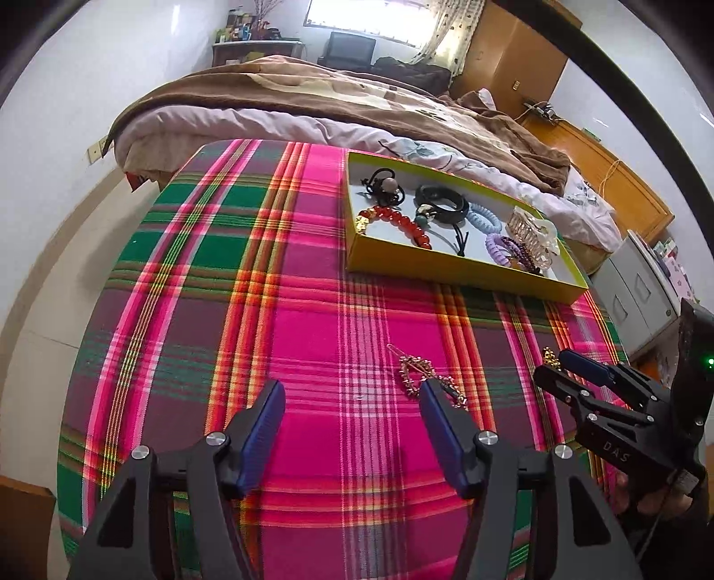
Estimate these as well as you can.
the spot at (330, 150) vs the yellow-green tray at pixel (446, 267) nearer camera: The yellow-green tray at pixel (446, 267)
the studded hair clip at pixel (413, 368) vs the spot at (361, 417) nearer camera: The spot at (361, 417)
the spot at (277, 398) vs the spot at (380, 297) nearer camera: The spot at (277, 398)
the spot at (554, 259) vs the spot at (180, 418) nearer camera: The spot at (180, 418)
